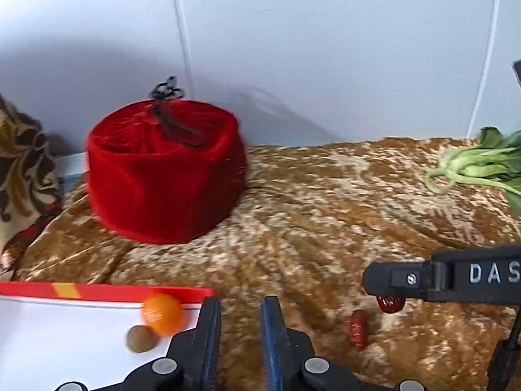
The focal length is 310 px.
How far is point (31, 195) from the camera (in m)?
0.318
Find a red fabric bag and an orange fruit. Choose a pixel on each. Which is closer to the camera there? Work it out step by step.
Red fabric bag: at (165, 161), depth ≈ 25.3 cm
Orange fruit: at (162, 314), depth ≈ 21.6 cm
Compare the depths: 21.6 < 25.3
Closer to the camera: orange fruit
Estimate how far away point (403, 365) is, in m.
0.201
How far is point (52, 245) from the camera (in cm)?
28.7
